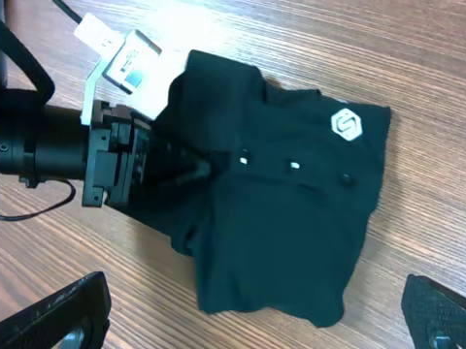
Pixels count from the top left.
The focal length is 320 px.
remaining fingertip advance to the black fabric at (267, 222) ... 17.6 cm
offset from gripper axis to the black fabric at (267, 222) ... right: 0.3 cm / down: 9.2 cm
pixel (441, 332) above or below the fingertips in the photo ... below
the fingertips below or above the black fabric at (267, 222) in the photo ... below
